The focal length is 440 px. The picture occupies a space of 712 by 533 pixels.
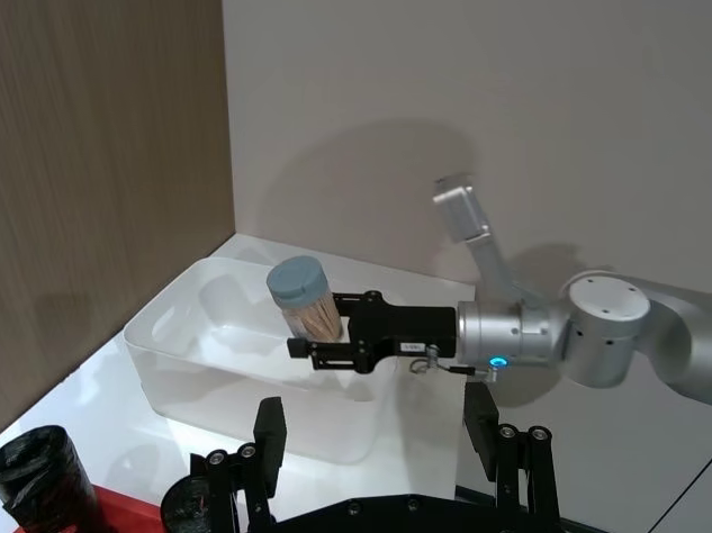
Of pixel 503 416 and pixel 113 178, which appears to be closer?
pixel 113 178

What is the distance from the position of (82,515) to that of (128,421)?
19.2 centimetres

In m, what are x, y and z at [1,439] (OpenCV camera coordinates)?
(-0.393, 0.191, 0.491)

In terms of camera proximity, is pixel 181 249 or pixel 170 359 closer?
pixel 170 359

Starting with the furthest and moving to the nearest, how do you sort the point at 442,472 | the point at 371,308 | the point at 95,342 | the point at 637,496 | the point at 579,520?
the point at 579,520
the point at 637,496
the point at 95,342
the point at 442,472
the point at 371,308

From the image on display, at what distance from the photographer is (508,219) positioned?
0.742 meters

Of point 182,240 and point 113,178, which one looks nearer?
point 113,178

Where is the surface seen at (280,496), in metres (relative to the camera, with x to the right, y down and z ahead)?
(-0.078, 0.238, 0.459)

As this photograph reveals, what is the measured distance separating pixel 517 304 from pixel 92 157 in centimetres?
50.7

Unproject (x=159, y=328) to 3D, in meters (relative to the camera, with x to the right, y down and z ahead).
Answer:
(-0.241, 0.076, 0.543)

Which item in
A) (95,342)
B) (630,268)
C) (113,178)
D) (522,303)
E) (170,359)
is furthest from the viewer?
(630,268)

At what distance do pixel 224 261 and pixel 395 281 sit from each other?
0.325 m

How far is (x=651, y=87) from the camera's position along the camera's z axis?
1.959 feet

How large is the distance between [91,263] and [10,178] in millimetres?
155

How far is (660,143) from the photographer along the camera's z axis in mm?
627

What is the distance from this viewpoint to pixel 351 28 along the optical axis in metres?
0.665

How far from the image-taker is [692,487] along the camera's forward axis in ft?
3.001

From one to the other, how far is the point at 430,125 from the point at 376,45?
0.147m

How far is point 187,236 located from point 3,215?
32.4 cm

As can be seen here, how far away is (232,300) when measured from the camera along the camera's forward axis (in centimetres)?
64.9

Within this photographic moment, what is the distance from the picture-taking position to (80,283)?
1.830 feet

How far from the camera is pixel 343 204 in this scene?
81.5 centimetres

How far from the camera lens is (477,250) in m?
0.339
